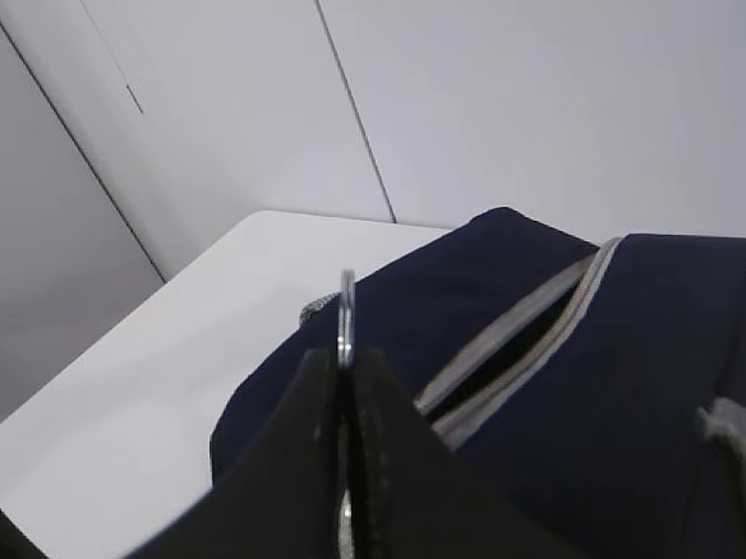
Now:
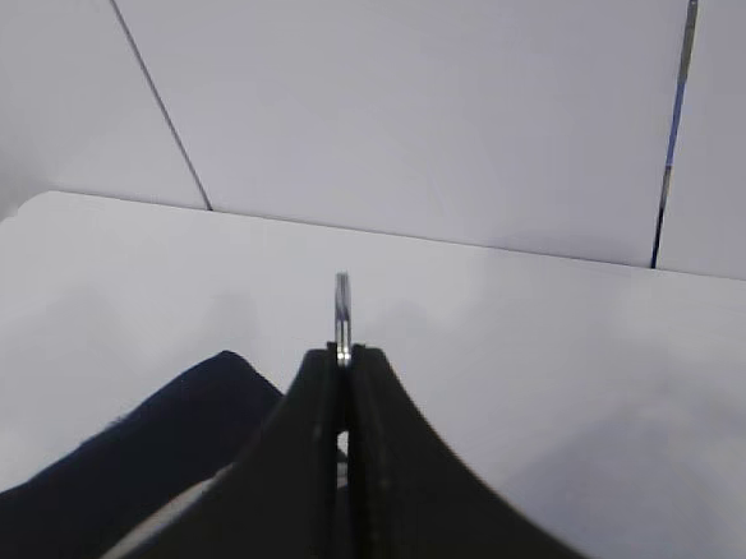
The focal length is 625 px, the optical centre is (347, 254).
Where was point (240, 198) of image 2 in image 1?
[421, 210]
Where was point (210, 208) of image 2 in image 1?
[394, 221]
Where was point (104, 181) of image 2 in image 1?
[306, 201]
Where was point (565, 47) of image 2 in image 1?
[724, 56]
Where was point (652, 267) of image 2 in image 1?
out of view
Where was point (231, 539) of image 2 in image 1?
on the gripper
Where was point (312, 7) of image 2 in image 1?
[496, 39]
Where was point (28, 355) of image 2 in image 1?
[249, 329]
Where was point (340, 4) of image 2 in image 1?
[520, 35]
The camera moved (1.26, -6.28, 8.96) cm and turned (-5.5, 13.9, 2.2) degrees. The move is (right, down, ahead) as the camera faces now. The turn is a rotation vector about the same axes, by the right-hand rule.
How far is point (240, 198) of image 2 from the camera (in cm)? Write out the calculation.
Same point in image 1: (421, 210)
Lens distortion: small
With the camera's turn undone = (421, 210) rotated by (5.5, -13.9, -2.2) degrees = (266, 149)
Parallax in y = 149 − 198 = -49 px
Pixels from centre = 149 − 254 = -105 px
Depth = (focal length × move down − pixels from centre × move ahead) / parallax = (625 × (-6.28) − (-105) × 8.96) / (-49) = (-3925 − (-940.8)) / (-49) = -2984.2 / (-49) = 60.9 cm
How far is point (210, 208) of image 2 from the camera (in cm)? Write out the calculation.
Same point in image 1: (394, 221)
Lens distortion: small
With the camera's turn undone = (394, 221) rotated by (5.5, -13.9, -2.2) degrees = (238, 160)
Parallax in y = 160 − 208 = -48 px
Pixels from centre = 160 − 254 = -94 px
Depth = (focal length × move down − pixels from centre × move ahead) / parallax = (625 × (-6.28) − (-94) × 8.96) / (-48) = (-3925 − (-842.24)) / (-48) = -3082.76 / (-48) = 64.2 cm
